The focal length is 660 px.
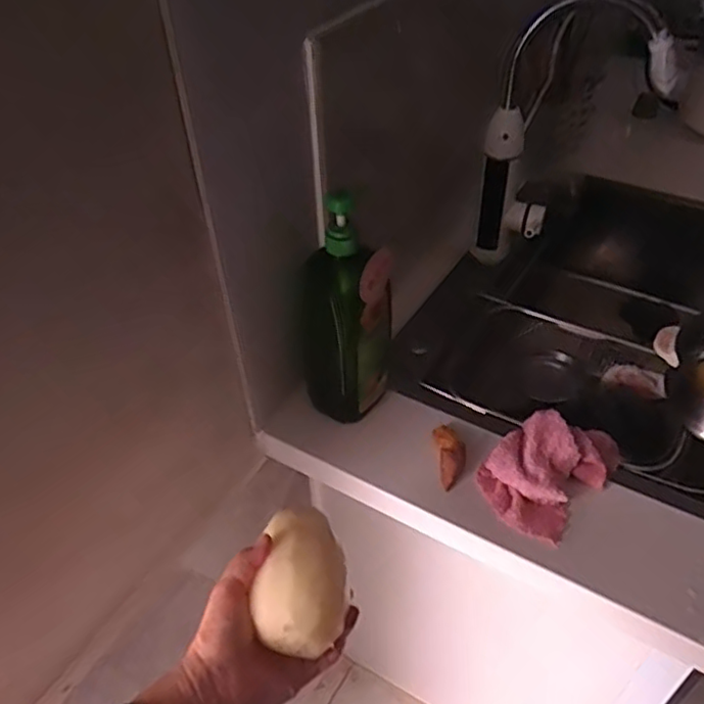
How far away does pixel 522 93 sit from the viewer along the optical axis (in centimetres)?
111.5

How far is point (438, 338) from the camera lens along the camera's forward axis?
913mm

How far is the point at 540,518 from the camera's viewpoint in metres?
0.680

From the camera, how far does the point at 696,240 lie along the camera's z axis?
122.5 cm

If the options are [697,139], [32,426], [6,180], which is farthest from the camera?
[697,139]

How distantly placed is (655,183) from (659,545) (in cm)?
87.6

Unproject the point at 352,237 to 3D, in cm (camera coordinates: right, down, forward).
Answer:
(0.0, -11.4, 65.9)

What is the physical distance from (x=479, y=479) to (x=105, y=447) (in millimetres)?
386

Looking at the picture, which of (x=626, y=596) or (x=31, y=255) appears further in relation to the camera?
(x=626, y=596)

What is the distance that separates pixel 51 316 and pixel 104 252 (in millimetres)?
59

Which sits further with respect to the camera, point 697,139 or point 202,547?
point 697,139

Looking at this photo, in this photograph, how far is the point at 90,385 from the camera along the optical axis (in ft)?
1.799

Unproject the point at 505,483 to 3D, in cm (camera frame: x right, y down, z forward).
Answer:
(16.6, 14.2, 70.4)

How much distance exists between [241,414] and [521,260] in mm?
556

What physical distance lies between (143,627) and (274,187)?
1.544 ft

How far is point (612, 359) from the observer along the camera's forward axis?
887 millimetres

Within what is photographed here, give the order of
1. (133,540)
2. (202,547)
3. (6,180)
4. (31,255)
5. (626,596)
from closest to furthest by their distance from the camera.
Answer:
1. (6,180)
2. (31,255)
3. (133,540)
4. (202,547)
5. (626,596)

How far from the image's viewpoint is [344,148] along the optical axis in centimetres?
104.2

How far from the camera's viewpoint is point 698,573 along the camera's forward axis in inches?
33.57

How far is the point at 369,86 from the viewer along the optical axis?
100.2cm

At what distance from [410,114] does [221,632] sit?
0.862 m

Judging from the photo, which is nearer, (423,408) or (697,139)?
(423,408)

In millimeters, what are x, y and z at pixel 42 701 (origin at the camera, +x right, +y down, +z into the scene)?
(-284, 320, 603)
